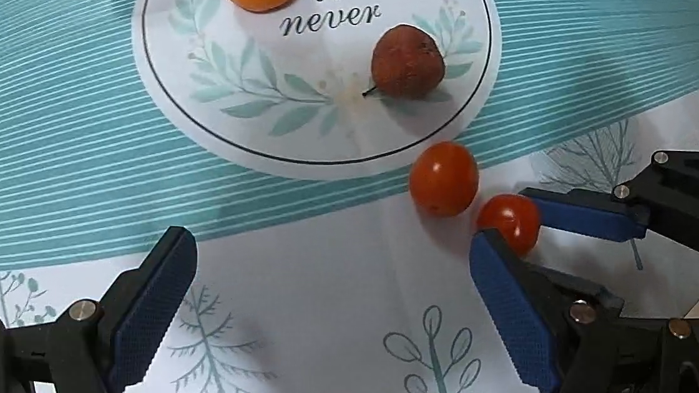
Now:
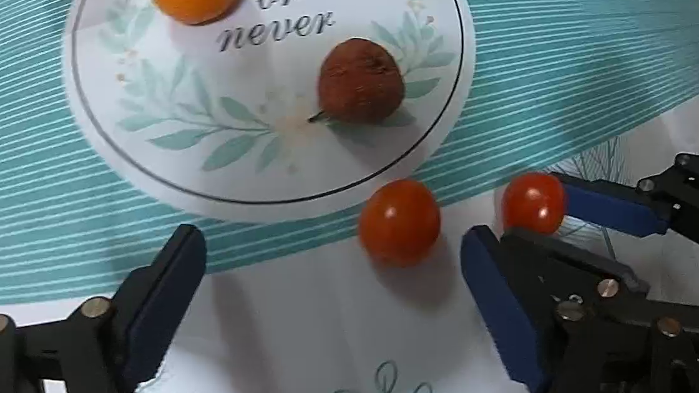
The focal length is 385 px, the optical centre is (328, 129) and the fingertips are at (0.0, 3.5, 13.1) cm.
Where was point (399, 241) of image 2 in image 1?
[445, 192]
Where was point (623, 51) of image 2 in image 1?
[634, 44]
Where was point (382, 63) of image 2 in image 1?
[427, 45]
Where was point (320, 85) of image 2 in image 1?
[374, 63]
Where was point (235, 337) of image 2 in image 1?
[295, 284]
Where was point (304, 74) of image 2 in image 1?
[358, 56]
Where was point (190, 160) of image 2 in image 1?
[258, 127]
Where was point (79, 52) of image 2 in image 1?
[149, 34]
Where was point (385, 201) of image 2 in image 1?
[432, 158]
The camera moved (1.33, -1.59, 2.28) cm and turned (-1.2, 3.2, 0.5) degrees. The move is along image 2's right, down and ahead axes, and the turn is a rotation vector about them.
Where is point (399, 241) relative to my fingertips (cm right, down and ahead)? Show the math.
In image 1: (445, 192)
Lens distortion: small
Corrected for the turn = (445, 192) rotated by (1.2, -3.2, -0.5) degrees = (422, 182)
Shift in y = 182 - 241 = -59 px
Pixels from centre = 182 - 129 = 53 px
Depth = (focal length * move down - pixels from centre * move ahead) / shift = (385 * (-1.59) - 53 * 2.28) / (-59) = (-612.15 - 120.84) / (-59) = -732.99 / (-59) = 12.4 cm
Right of the camera ~ 2.4 cm
Down from the camera ~ 3.8 cm
Offset = (right, down, depth) - fingertips = (2.4, 3.8, 12.4) - (0.0, 3.5, 13.1) = (2.4, 0.3, -0.7) cm
If I closed now, would that point be between the fingertips? maybe
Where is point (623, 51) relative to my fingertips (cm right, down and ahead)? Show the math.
In image 1: (634, 44)
Lens distortion: too large to triangulate
Estimated depth ~ 19.5 cm
Right of the camera ~ 19.5 cm
Down from the camera ~ -5.2 cm
Offset = (right, down, depth) - fingertips = (19.5, -5.2, 19.5) - (0.0, 3.5, 13.1) = (19.5, -8.7, 6.4) cm
If I closed now, would that point be between the fingertips? no
